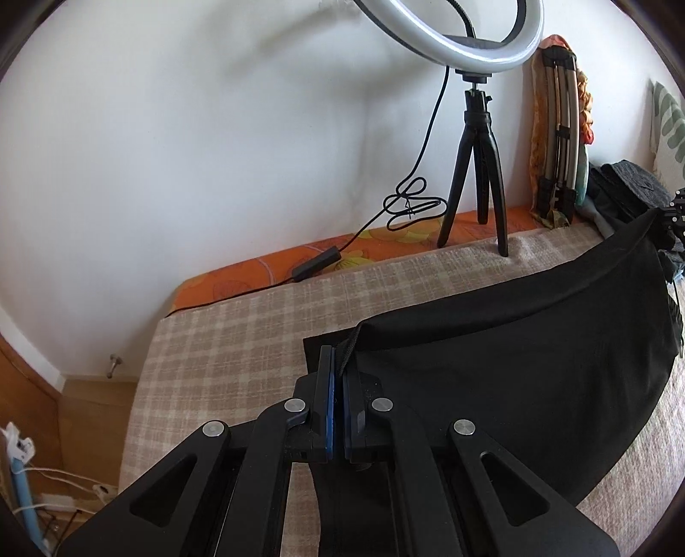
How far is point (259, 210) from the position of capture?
0.364 meters

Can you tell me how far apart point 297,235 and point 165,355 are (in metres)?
0.268

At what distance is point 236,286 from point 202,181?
0.541 ft

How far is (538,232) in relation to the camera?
30.9cm

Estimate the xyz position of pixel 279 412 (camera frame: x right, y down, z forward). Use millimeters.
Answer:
(-18, 40, 73)

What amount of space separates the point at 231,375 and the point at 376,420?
0.227m

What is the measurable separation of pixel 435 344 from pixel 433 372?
27 millimetres

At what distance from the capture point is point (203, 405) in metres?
0.231

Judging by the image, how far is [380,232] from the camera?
15.43 inches

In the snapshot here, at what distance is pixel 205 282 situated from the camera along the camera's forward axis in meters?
0.407

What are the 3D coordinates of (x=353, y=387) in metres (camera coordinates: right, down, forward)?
(0.006, 0.037, 0.089)

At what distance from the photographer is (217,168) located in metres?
0.311

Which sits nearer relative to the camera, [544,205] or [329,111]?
[329,111]

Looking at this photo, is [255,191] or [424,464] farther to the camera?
[255,191]

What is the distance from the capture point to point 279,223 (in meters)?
0.384

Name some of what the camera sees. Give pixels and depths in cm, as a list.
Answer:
- black tripod [480,163]: 27.1 cm
- checked bedspread [240,309]: 32.6 cm

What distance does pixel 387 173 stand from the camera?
0.343 m

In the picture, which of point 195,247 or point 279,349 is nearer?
point 279,349
